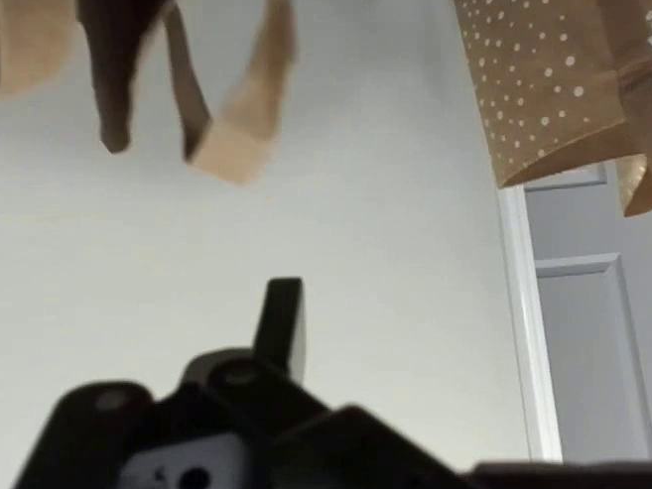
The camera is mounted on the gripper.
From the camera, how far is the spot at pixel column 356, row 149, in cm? 82.4
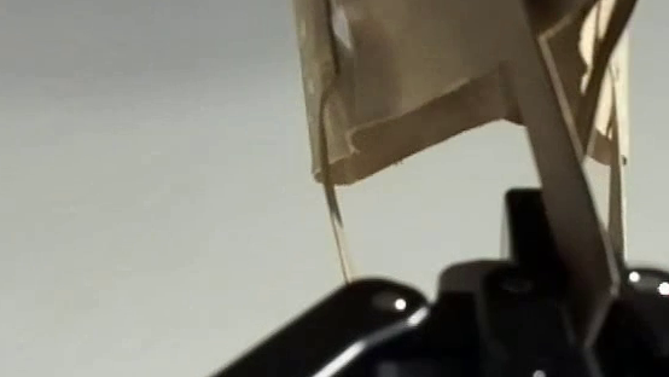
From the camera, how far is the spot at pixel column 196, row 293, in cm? 60.2
